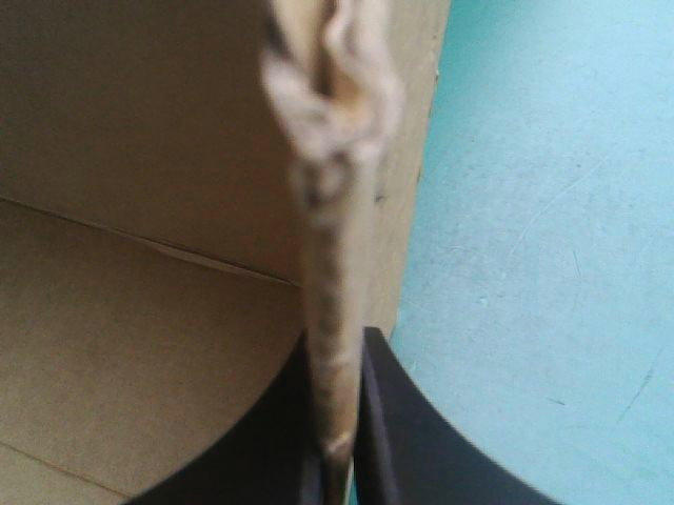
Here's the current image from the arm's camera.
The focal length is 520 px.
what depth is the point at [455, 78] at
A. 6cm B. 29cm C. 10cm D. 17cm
B

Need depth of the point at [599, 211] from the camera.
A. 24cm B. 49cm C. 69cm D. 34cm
A

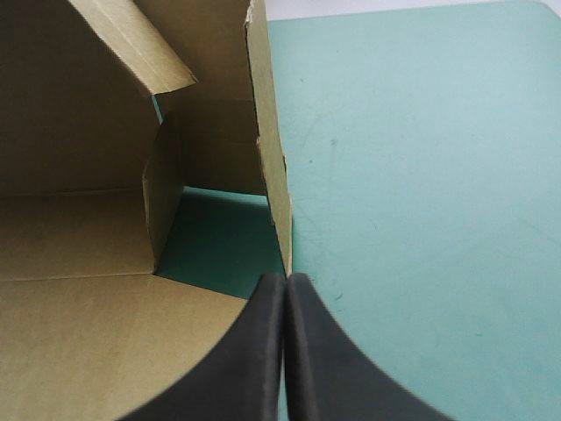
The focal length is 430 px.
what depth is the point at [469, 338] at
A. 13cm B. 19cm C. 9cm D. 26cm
D

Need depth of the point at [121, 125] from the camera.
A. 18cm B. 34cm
B

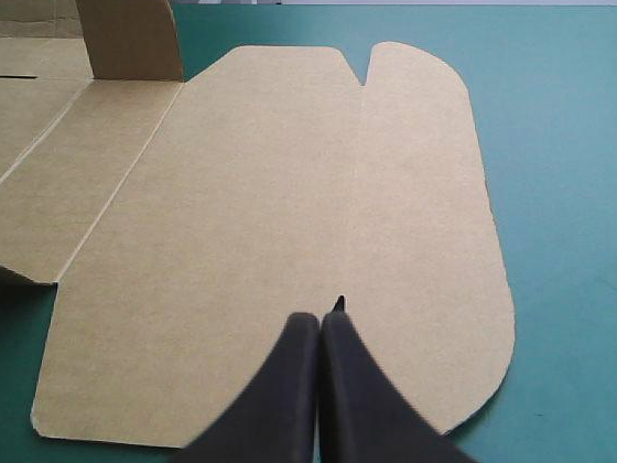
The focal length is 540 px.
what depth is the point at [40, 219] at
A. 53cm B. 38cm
B

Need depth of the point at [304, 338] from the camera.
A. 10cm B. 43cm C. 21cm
A

